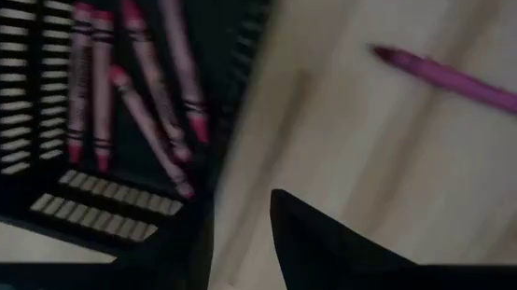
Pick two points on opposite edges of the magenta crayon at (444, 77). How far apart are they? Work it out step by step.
Real span ≈ 1.1 cm
Edges: (441, 87), (449, 66)
Apparent span = √((449 − 441)² + (87 − 66)²) = 22 px
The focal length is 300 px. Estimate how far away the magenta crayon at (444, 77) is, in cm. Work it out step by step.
Distance = focal length × real span ÷ apparent span = 300 × 1.1 ÷ 22 = 15.0 cm
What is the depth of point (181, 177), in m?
0.183
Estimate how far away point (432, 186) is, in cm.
17.3
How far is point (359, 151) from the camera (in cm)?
17.1
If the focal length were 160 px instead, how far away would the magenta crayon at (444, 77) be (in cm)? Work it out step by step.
Distance = focal length × real span ÷ apparent span = 160 × 1.1 ÷ 22 = 8.0 cm
